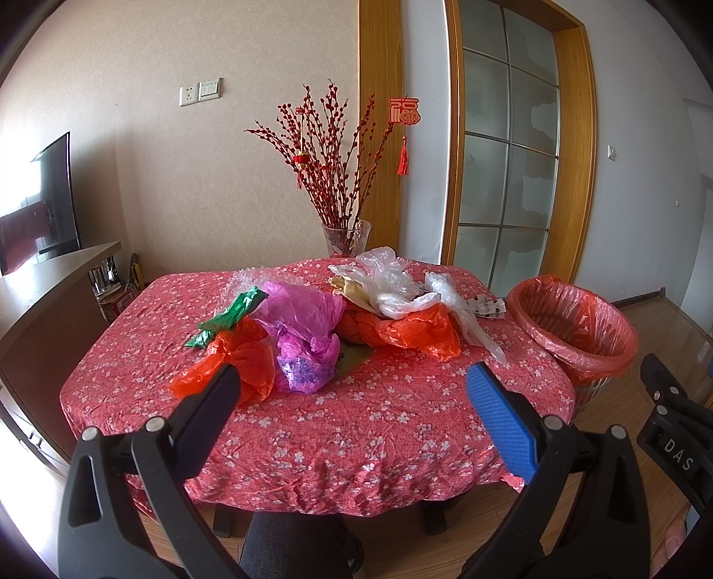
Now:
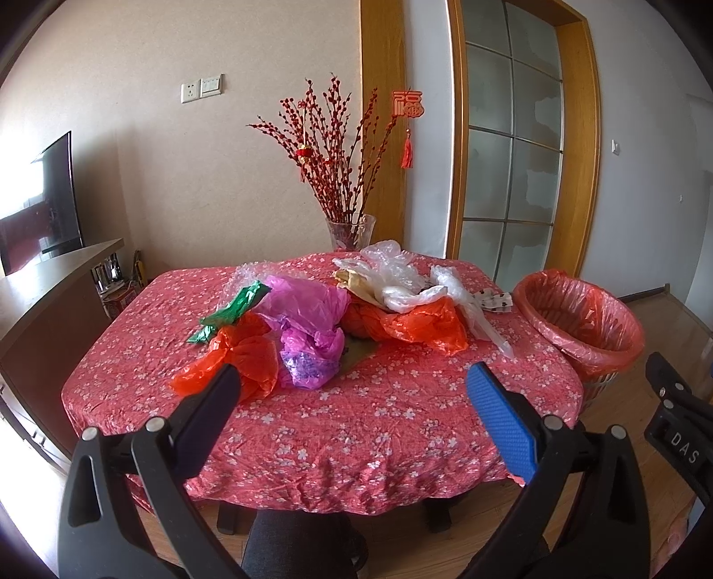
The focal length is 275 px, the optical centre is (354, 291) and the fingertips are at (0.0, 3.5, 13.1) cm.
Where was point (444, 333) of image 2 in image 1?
[438, 339]
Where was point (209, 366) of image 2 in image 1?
[207, 370]
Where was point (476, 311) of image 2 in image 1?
[469, 318]
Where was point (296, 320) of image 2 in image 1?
[292, 325]
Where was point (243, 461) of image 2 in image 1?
[240, 464]
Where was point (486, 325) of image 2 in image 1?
[479, 331]
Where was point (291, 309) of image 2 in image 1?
[288, 315]
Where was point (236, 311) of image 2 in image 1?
[234, 316]
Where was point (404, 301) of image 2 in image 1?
[399, 308]
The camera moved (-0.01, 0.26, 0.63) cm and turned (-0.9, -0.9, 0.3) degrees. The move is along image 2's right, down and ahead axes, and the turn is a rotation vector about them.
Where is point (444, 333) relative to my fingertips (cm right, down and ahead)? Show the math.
In image 1: (438, 339)
Lens distortion: small
With the camera's turn undone = (438, 339) rotated by (0.9, 0.9, -0.3) degrees = (443, 334)
Shift in x = 443 - 444 = -1 px, too small to triangulate
Estimated depth ≈ 27.1 cm
Right of the camera ≈ 9.4 cm
Down from the camera ≈ 4.4 cm
From the fingertips = (right, down, depth) - fingertips = (9.4, 4.4, 27.1) - (0.0, 3.5, 13.1) = (9.4, 0.9, 14.0) cm
Would closing now pinch that exact spot? no
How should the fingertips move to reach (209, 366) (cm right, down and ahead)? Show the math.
In image 1: (207, 370)
Lens distortion: too large to triangulate
Estimated depth ≈ 23.6 cm
Right of the camera ≈ -14.3 cm
Down from the camera ≈ 7.4 cm
From the fingertips = (right, down, depth) - fingertips = (-14.3, 7.4, 23.6) - (0.0, 3.5, 13.1) = (-14.3, 3.9, 10.5) cm
Would closing now pinch that exact spot? no
